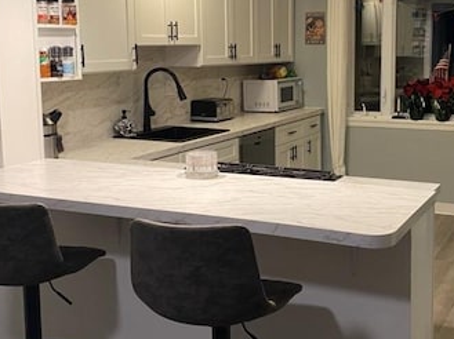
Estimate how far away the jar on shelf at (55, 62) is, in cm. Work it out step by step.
Edges: (56, 45), (56, 78)
True span ≈ 17.0 cm
Apparent span = 78 - 45 = 33 px
Focal length ≈ 660 px
Distance = focal length · true span / apparent span = 660 · 17.0 / 33 = 340.0 cm
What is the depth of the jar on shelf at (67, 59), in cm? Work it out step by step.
Edges: (67, 45), (69, 77)
True span ≈ 17.0 cm
Apparent span = √((69 - 67)² + (77 - 45)²) = 32 px
Distance = focal length · true span / apparent span = 660 · 17.0 / 32 = 350.6 cm
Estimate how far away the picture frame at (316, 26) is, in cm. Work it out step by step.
Edges: (315, 11), (315, 45)
True span ≈ 31.0 cm
Apparent span = 45 - 11 = 34 px
Distance = focal length · true span / apparent span = 660 · 31.0 / 34 = 601.8 cm
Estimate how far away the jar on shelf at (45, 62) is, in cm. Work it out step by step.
Edges: (44, 49), (45, 78)
True span ≈ 14.4 cm
Apparent span = √((45 - 44)² + (78 - 49)²) = 29 px
Distance = focal length · true span / apparent span = 660 · 14.4 / 29 = 327.7 cm
